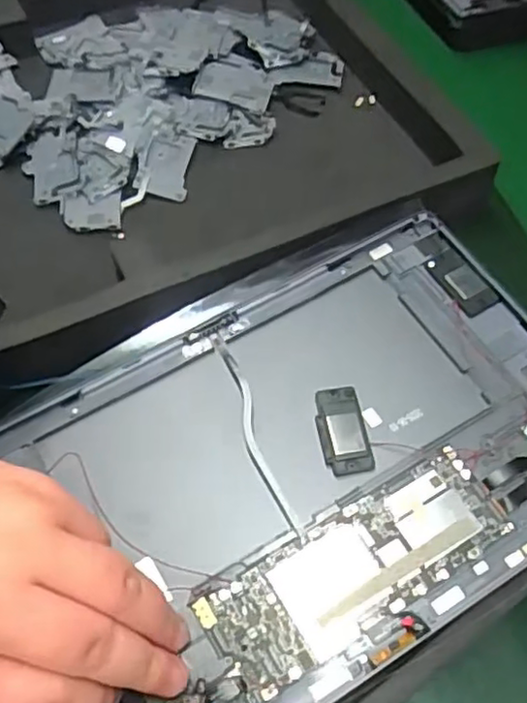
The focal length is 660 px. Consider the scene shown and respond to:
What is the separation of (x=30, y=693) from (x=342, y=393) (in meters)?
0.167

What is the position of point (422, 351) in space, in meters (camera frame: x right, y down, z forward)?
(0.073, 0.001, 0.300)

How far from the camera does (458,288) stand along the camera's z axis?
317mm

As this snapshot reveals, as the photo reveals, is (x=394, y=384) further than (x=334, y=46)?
No

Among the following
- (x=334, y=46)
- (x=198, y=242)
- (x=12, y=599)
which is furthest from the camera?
(x=334, y=46)

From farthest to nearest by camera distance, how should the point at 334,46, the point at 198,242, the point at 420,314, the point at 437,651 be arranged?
the point at 334,46
the point at 198,242
the point at 420,314
the point at 437,651

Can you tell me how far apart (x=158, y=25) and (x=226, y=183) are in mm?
145

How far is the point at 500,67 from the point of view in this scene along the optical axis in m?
0.576

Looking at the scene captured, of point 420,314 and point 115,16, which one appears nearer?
point 420,314

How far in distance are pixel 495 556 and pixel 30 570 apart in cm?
17.1

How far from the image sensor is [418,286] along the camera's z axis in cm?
32.0

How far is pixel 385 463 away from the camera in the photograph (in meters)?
0.274

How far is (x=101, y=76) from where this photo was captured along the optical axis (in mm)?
454

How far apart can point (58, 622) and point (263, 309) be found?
17.0 cm

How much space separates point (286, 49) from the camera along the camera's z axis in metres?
0.470

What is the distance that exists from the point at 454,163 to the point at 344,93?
0.357 feet

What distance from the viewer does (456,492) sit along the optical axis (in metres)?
0.262

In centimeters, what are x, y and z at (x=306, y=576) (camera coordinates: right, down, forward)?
(1.7, 8.8, 24.8)

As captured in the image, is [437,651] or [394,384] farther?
[394,384]

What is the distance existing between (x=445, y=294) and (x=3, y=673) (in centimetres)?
24.1

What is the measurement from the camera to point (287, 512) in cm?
26.5

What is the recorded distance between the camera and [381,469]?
27.2 centimetres

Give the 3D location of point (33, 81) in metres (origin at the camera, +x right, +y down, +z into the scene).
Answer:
(-0.151, -0.176, 0.467)
